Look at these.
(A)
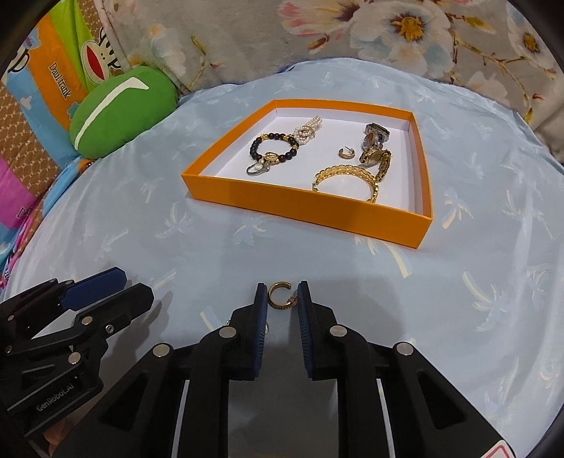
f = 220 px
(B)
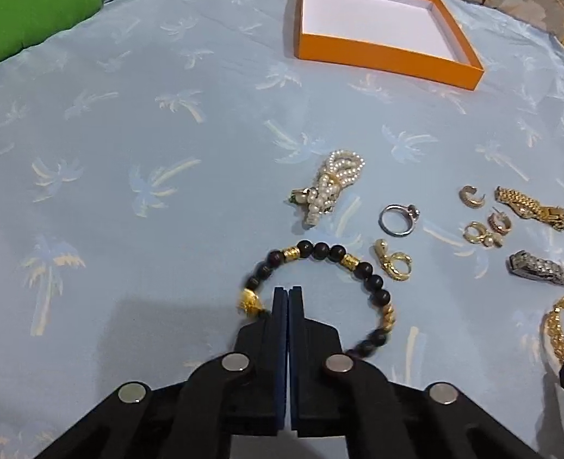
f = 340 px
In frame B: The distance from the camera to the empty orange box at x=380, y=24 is 36 cm.
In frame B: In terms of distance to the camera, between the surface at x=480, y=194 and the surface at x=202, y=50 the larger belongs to the surface at x=202, y=50.
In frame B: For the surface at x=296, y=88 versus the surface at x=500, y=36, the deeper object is the surface at x=500, y=36.
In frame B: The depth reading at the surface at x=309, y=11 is 36 cm.
